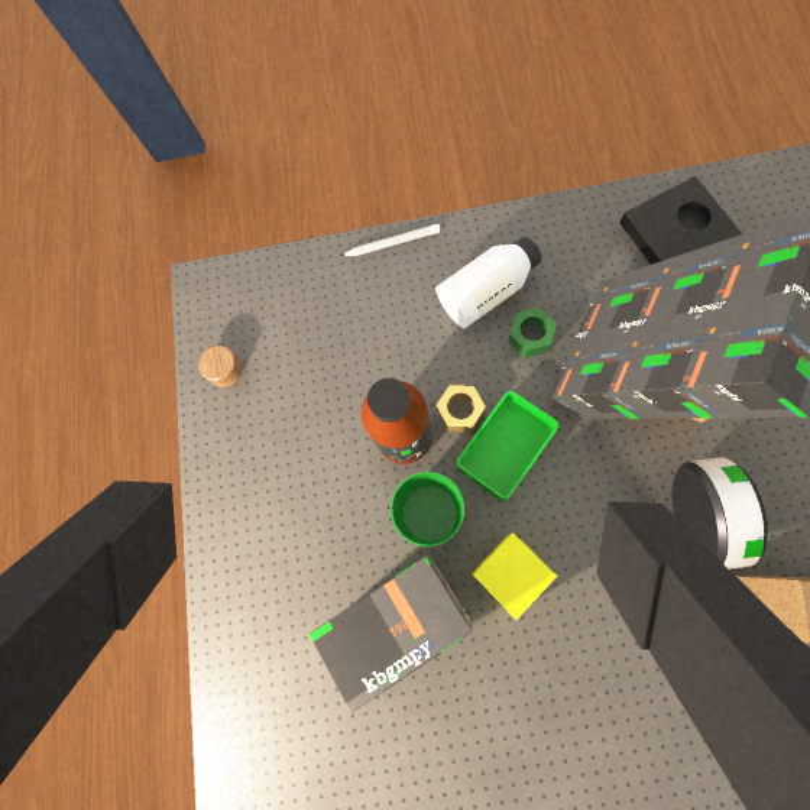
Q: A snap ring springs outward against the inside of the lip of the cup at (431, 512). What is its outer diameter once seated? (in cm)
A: 6 cm
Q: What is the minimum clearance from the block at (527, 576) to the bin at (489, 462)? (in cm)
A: 3 cm
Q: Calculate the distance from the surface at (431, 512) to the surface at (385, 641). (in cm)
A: 13 cm
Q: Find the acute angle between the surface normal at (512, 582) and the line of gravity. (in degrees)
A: 0 degrees
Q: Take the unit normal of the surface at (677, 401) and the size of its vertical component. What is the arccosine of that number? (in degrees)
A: 90 degrees
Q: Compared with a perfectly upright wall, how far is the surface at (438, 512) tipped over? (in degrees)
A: 90 degrees
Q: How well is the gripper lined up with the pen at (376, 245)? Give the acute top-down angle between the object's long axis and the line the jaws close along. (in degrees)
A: 17 degrees
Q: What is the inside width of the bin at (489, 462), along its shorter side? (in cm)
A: 5 cm
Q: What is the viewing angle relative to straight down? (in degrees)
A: 16 degrees
